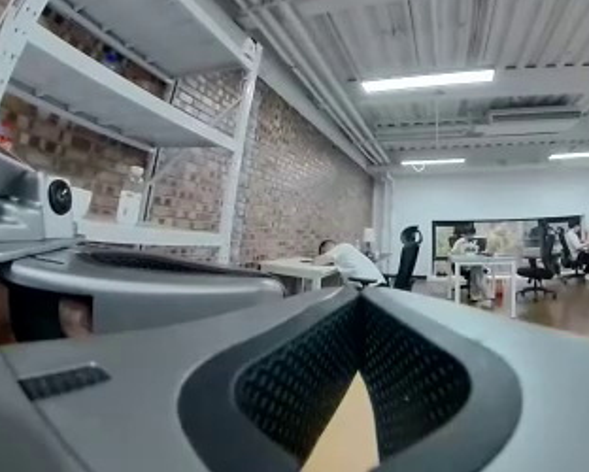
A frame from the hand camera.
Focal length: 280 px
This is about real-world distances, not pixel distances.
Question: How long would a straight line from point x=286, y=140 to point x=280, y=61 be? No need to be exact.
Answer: About 75cm

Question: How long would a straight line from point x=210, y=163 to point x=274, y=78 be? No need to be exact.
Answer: About 102cm

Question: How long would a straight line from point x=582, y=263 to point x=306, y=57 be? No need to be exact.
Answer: About 504cm

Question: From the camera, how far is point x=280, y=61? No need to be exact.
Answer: About 227cm

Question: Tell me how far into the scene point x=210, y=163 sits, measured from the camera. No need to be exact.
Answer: About 186cm

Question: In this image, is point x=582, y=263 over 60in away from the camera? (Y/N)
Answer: Y

